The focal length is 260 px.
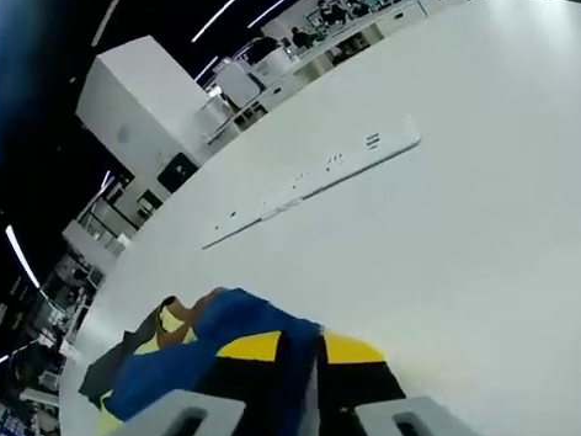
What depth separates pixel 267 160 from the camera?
0.415 m

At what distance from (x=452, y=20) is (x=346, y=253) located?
0.540 metres

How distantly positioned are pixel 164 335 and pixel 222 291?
0.331 ft

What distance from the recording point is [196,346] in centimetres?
16.6

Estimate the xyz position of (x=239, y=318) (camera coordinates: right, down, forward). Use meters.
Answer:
(-0.032, 0.064, 0.154)

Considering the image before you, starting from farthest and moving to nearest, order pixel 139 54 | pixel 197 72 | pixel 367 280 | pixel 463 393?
pixel 197 72, pixel 139 54, pixel 367 280, pixel 463 393

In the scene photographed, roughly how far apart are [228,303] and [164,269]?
31.2 cm

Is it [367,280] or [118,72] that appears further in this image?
[118,72]

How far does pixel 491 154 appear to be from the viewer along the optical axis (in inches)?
4.63

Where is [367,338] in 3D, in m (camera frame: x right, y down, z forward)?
(0.035, 0.055, 0.107)

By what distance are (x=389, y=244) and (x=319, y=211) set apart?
0.269 ft

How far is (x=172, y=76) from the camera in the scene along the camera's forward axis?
2511 millimetres

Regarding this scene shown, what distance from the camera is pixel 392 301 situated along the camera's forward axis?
11.2 centimetres

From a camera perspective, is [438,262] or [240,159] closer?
[438,262]

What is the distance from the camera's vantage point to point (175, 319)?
226 mm

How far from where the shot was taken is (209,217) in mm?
418

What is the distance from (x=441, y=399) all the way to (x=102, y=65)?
3158mm

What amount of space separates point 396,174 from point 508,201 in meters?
0.087

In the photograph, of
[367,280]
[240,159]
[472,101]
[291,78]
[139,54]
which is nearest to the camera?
[367,280]

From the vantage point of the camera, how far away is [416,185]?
151 mm

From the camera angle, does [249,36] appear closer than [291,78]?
No

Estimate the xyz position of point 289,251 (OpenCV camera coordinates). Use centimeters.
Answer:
(0.0, 2.6, 19.7)

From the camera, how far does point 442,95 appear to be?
0.194 metres
